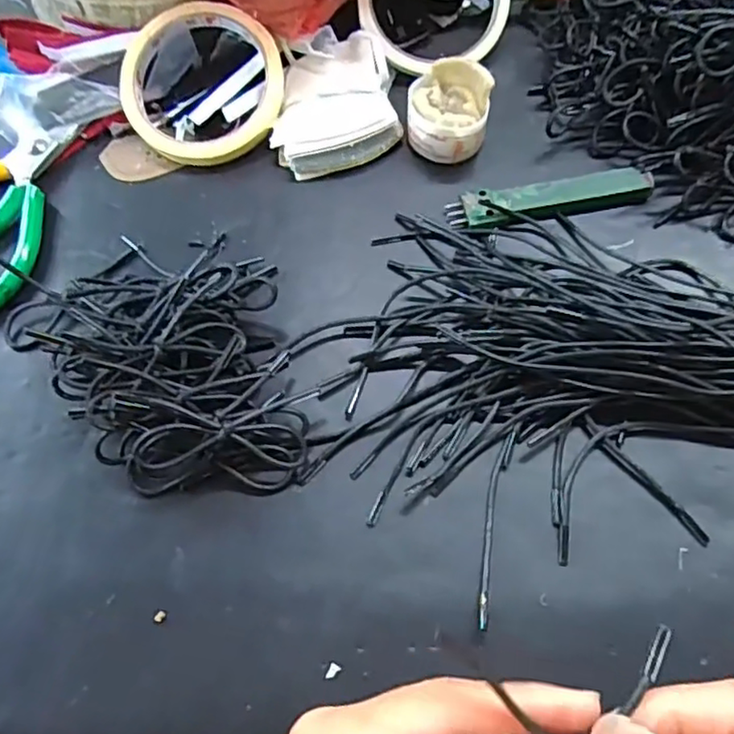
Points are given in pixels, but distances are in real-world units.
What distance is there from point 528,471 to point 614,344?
0.068 m

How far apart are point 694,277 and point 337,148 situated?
202 millimetres

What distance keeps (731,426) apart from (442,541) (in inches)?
5.48

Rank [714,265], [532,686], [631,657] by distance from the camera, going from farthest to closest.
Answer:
1. [714,265]
2. [631,657]
3. [532,686]

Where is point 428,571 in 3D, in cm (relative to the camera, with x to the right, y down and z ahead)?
(2.6, 8.6, 26.5)

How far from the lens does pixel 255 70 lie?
1.211ft

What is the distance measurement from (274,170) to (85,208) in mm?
108

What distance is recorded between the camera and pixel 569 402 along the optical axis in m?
0.286

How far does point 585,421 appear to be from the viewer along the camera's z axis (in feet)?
0.938

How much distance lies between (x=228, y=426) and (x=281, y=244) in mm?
118

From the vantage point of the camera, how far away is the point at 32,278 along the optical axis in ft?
1.085

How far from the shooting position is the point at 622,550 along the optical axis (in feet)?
0.868

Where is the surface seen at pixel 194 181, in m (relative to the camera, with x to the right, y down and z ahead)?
(-0.100, -0.107, 0.366)

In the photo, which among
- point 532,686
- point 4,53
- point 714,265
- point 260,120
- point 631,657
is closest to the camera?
point 532,686

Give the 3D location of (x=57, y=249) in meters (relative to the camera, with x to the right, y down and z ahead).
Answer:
(-0.168, -0.064, 0.342)

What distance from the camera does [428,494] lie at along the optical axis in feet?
0.916

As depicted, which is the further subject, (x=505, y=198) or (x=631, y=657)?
(x=505, y=198)

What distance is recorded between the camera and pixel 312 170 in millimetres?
358

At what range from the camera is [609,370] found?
28.4cm

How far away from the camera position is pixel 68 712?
247 millimetres

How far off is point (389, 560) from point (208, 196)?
0.739ft

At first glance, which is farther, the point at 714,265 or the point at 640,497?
the point at 714,265

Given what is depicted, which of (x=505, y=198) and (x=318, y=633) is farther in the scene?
(x=505, y=198)
